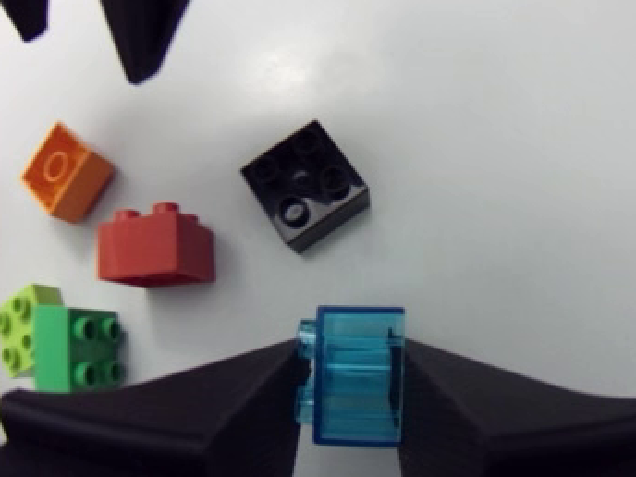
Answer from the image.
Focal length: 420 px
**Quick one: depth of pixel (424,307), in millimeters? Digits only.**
139

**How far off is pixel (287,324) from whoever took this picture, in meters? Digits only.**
0.145

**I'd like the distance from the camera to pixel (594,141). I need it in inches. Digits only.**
5.5

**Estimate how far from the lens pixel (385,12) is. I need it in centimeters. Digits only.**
16.6

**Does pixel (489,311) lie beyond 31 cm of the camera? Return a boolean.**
False

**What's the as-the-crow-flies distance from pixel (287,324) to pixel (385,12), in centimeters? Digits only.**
13.9

